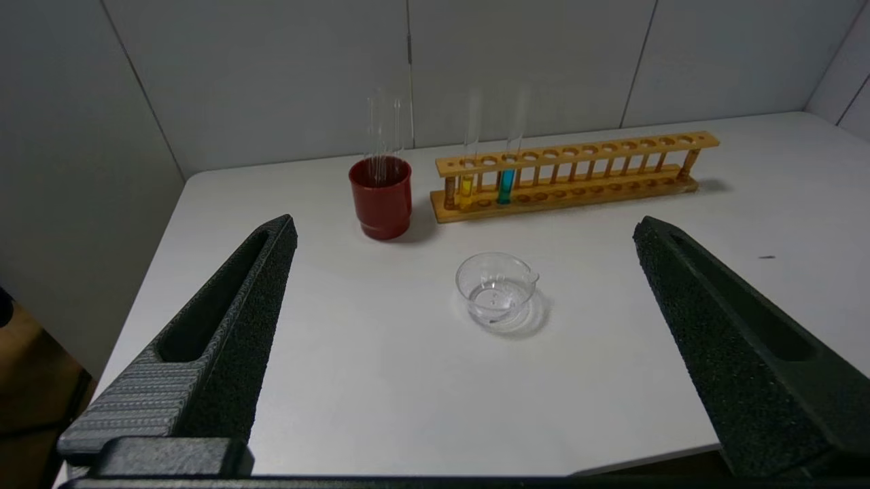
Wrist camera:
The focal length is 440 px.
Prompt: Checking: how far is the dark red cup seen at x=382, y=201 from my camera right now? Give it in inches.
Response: 22.0

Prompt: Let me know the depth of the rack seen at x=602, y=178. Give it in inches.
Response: 26.0

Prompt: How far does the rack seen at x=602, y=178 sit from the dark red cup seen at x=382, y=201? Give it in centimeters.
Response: 33.9

